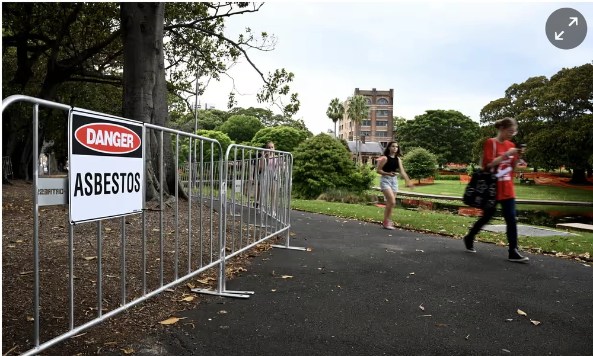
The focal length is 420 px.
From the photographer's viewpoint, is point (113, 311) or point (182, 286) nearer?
point (113, 311)

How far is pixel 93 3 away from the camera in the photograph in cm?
1477

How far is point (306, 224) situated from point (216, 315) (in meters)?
6.86

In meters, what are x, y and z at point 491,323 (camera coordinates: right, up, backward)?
(1.83, -1.37, -3.97)

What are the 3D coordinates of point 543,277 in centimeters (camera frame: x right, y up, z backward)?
(327, -132, -562)

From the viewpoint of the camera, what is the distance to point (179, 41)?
16.7 meters

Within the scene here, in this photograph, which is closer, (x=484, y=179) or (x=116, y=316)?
(x=116, y=316)

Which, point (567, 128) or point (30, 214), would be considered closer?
point (30, 214)

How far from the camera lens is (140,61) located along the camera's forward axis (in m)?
8.78

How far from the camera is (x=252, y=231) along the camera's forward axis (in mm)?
8688

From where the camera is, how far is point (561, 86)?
3697 cm

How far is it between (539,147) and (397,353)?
38773 millimetres

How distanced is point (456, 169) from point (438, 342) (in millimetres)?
81811

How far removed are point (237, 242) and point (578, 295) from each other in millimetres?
5066

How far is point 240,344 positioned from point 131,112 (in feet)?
21.6

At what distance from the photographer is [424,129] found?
7925 centimetres

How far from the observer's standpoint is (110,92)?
79.2ft

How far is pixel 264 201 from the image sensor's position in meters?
6.87

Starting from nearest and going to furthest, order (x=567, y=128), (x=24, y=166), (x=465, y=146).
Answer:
(x=24, y=166) < (x=567, y=128) < (x=465, y=146)

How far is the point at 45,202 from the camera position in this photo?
255 centimetres

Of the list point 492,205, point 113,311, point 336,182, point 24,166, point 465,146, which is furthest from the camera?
point 465,146

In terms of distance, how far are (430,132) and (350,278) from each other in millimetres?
78260

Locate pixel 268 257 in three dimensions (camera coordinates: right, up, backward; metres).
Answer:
(-0.45, -1.27, -6.79)
